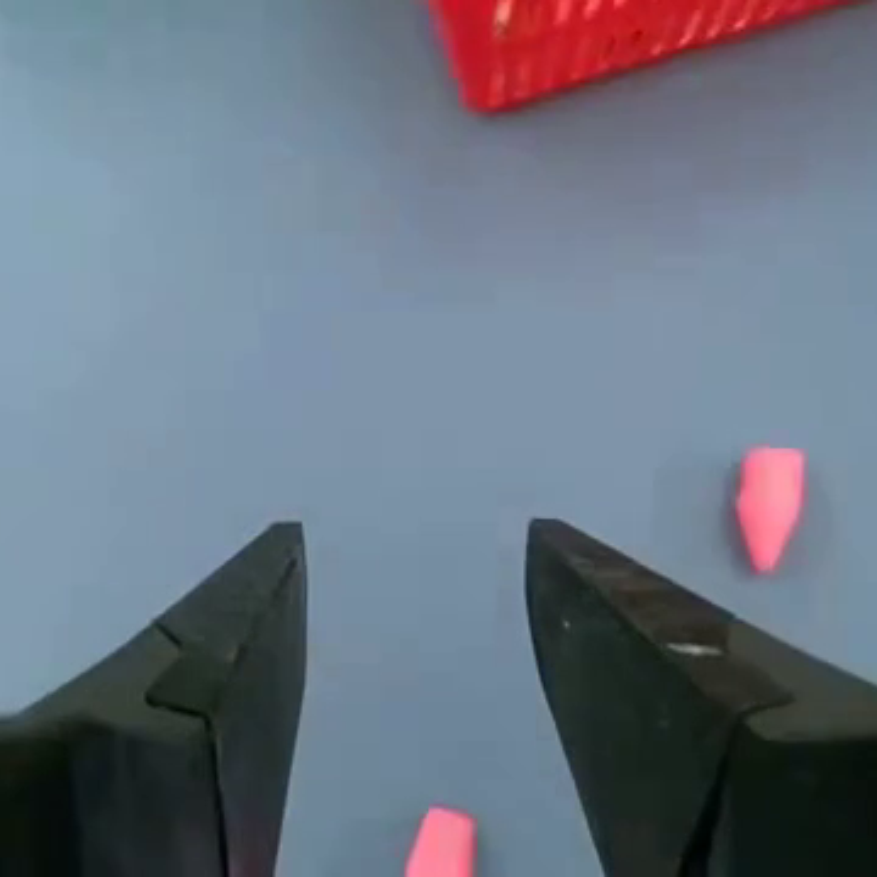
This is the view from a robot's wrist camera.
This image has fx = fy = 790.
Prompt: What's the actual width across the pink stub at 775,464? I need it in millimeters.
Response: 13

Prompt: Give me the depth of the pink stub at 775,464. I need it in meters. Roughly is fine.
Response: 0.16

